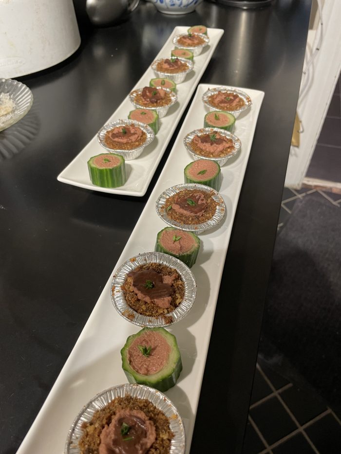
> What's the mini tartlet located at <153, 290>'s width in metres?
0.069 meters wide.
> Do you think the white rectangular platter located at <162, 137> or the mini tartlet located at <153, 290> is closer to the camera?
The mini tartlet is nearer.
